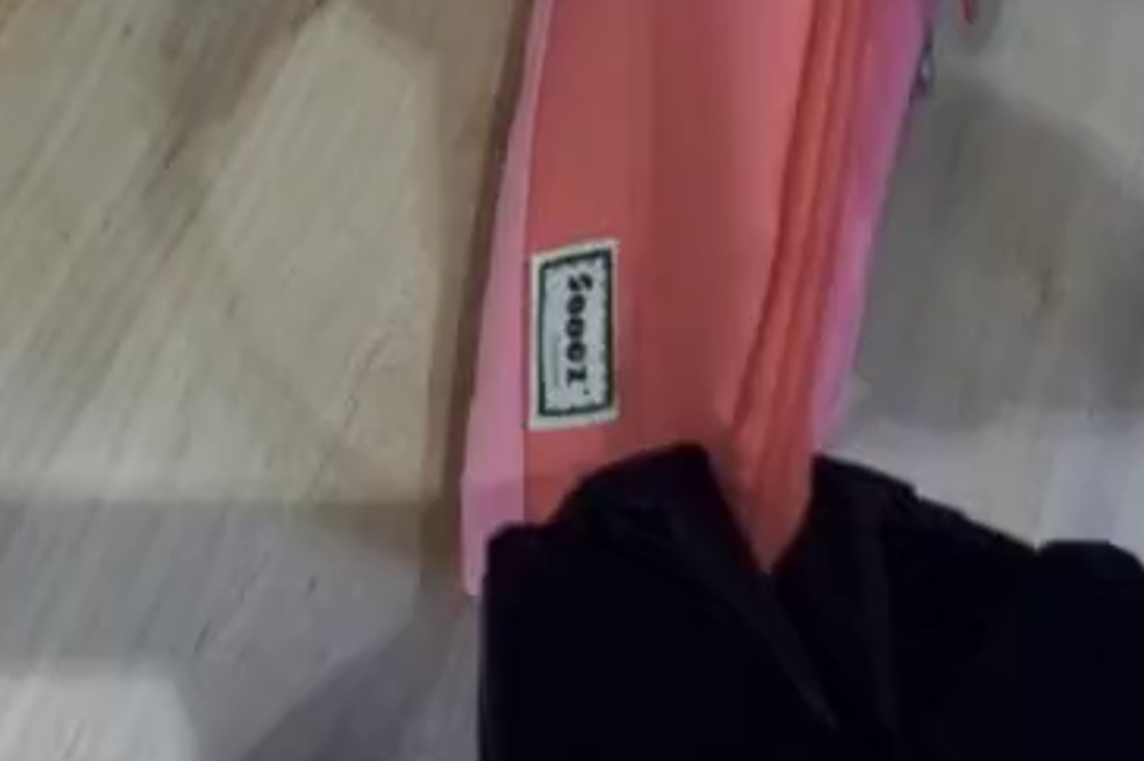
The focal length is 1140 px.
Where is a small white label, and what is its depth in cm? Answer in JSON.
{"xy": [572, 270], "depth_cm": 21.9}
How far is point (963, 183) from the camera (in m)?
0.32
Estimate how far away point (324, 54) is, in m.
0.27
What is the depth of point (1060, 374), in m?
0.32
